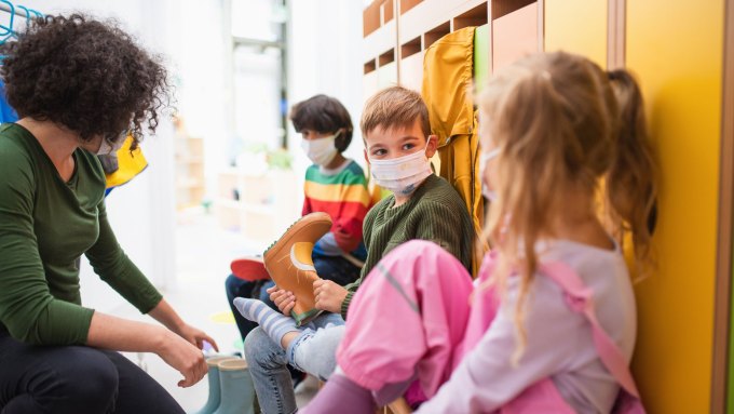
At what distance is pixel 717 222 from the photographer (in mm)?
822

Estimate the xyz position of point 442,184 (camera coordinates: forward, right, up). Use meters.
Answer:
(1.45, 0.19, 0.06)

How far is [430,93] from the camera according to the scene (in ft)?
5.30

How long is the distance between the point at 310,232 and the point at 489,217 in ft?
2.66

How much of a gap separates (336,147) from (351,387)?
139 centimetres

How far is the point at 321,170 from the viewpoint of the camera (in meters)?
2.25

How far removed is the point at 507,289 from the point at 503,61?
71 cm

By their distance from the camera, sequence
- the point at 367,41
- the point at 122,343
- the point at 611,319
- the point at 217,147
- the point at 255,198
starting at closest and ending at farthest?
the point at 611,319 → the point at 122,343 → the point at 367,41 → the point at 255,198 → the point at 217,147

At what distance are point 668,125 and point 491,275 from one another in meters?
0.36

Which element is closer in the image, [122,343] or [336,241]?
[122,343]

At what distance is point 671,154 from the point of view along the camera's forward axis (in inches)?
34.9

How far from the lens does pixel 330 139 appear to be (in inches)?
85.5

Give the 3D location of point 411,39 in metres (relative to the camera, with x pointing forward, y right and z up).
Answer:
(1.89, 0.15, 0.55)

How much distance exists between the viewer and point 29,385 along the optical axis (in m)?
1.12

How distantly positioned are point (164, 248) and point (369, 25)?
2017mm

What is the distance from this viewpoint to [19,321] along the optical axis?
3.56 feet

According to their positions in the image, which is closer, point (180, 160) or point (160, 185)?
point (160, 185)

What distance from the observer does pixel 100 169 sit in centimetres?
147

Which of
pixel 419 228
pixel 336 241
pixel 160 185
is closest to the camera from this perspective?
pixel 419 228

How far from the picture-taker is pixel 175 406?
1.38m

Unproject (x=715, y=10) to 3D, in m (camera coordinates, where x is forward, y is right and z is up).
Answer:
(0.80, 0.49, 0.28)

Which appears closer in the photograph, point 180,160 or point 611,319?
point 611,319

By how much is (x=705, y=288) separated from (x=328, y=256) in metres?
1.38
